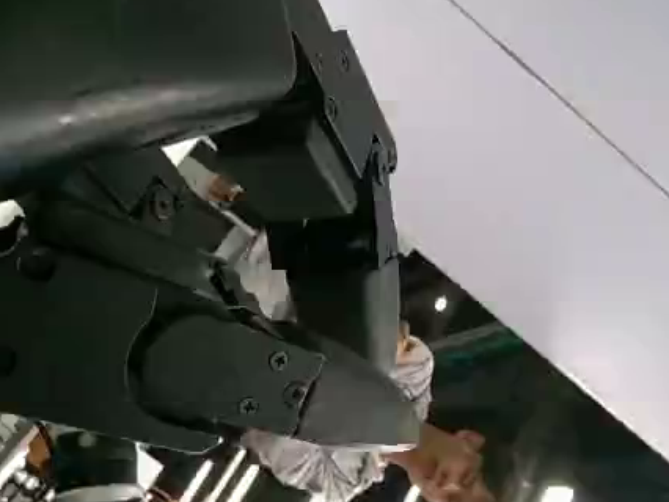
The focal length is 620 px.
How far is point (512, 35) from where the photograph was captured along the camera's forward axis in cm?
58.5

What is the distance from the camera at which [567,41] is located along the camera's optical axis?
0.562m

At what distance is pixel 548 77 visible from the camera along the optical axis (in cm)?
59.6

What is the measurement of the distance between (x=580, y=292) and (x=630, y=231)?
0.128 m

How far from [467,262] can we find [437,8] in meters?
0.361

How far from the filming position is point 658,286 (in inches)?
27.64

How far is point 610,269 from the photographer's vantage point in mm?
722

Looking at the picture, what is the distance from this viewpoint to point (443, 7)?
597 millimetres

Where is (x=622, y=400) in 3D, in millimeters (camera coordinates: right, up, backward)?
(400, -210, -874)

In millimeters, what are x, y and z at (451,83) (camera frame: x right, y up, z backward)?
(122, 176, -654)

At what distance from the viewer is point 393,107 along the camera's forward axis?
720mm

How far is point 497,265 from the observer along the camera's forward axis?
2.690 feet

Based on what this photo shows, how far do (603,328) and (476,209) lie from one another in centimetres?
22.6

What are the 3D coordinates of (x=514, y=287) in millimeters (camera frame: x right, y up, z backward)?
(237, -49, -831)

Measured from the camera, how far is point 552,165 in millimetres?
664

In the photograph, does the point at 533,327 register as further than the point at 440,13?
Yes

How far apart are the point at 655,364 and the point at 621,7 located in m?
0.469

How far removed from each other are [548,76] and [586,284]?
0.931 ft

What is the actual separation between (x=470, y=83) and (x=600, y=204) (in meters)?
0.190
